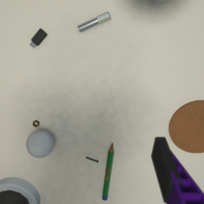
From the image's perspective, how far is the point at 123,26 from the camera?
0.31 meters

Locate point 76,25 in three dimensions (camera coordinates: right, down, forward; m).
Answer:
(-0.035, -0.103, 0.309)

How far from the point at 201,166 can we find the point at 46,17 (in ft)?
1.07

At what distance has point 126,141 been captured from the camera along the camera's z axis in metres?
0.37

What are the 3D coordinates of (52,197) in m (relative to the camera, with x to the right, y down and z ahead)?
(-0.091, 0.174, 0.416)

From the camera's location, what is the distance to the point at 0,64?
1.096 feet

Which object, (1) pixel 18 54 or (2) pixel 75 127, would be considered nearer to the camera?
(1) pixel 18 54

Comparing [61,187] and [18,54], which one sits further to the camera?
[61,187]

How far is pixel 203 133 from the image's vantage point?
34.9 cm

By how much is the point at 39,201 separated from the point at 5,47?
0.28 meters

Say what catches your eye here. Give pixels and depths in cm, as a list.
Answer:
- ball (40, 144): 33.2 cm
- coaster (199, 126): 34.5 cm
- nut (35, 125): 36.3 cm
- pencil (108, 172): 37.8 cm
- plug (38, 38): 30.9 cm
- battery (94, 22): 29.6 cm

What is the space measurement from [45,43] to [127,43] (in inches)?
4.52

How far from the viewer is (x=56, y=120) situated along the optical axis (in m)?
0.36

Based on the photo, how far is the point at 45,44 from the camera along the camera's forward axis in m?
0.32

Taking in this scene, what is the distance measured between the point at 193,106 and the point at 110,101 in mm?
120

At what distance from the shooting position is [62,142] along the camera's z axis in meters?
0.37

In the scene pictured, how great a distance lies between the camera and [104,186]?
0.39 meters
